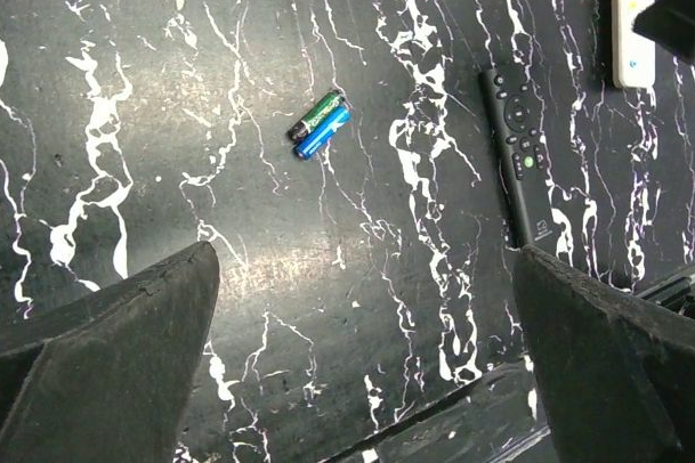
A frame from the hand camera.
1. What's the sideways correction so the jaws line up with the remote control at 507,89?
10.8 cm right.
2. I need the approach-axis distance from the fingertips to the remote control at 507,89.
22.9 cm.
